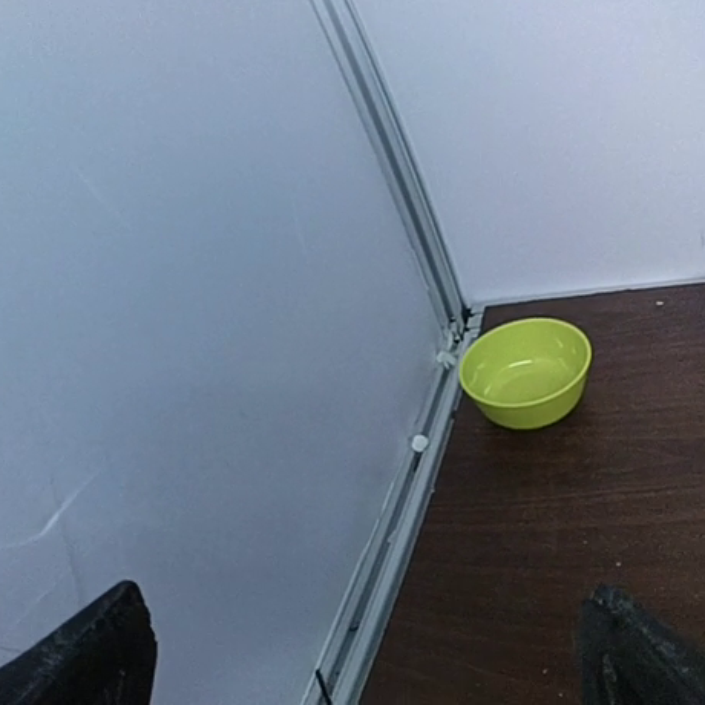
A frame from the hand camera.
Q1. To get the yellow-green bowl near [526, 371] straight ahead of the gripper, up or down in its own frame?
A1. down

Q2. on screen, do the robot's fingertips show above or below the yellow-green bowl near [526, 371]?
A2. below

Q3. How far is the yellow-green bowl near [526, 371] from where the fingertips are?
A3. roughly 39.4 centimetres

